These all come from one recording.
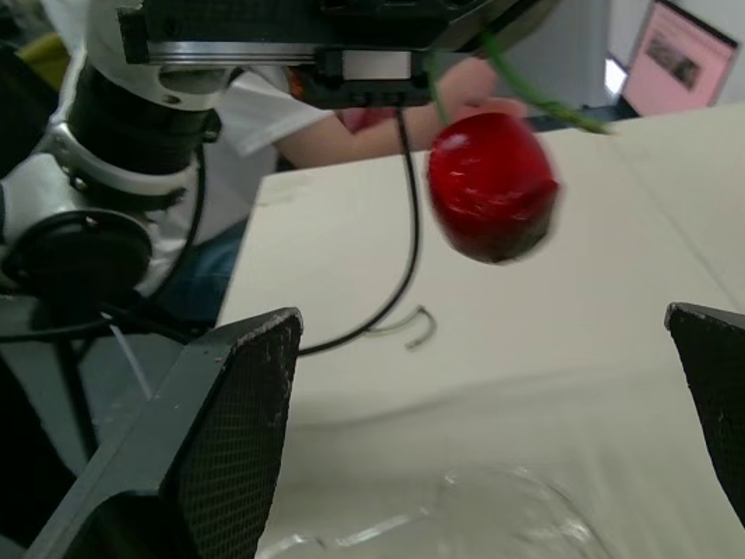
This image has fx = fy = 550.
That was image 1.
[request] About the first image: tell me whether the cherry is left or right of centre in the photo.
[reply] Right.
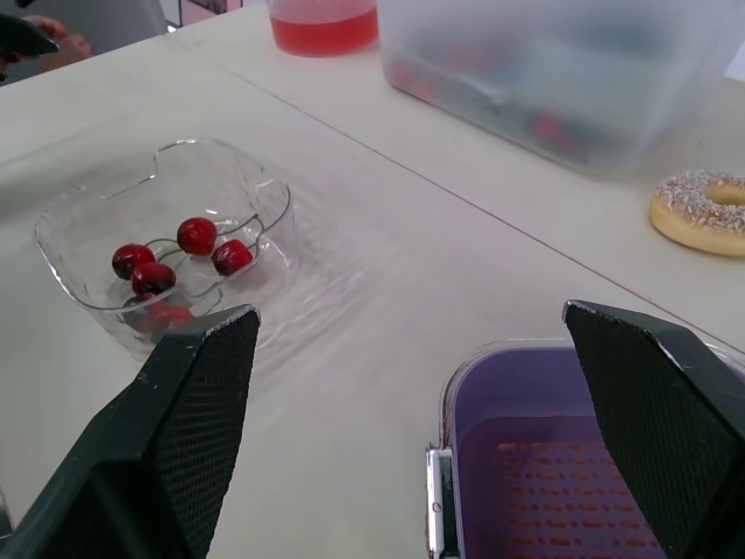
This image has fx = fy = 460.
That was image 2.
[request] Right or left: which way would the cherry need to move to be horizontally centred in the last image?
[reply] Right.
